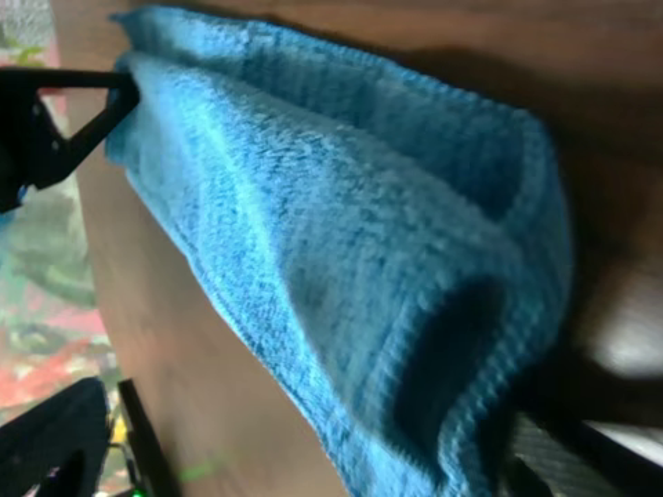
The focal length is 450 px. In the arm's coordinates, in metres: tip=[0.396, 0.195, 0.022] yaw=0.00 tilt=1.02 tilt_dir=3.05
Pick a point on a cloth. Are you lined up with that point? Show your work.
Cloth: pixel (346, 187)
Going straight down, the gripper lands at: (410, 360)
Gap right in the image ≈ -0.003 m
Gap up in the image ≈ 0.046 m
Image right, in the arm's axes = (cos(yaw), sin(yaw)) = (cos(0.00), sin(0.00)) = (1.000, 0.000)
Image up, in the arm's axes = (-sin(yaw), cos(yaw)) = (0.000, 1.000)
Move = gap right × image right + gap up × image up = -0.003 × (1.000, 0.000) + 0.046 × (0.000, 1.000) = (-0.003, 0.046) m
New position = tip + move = (0.396, 0.195) + (-0.003, 0.046) = (0.393, 0.241) m
Distance to move = √((-0.003)² + 0.046²) = 0.046 m
Lined up (within 0.02 m)? 0.046 ≥ 0.02, so no
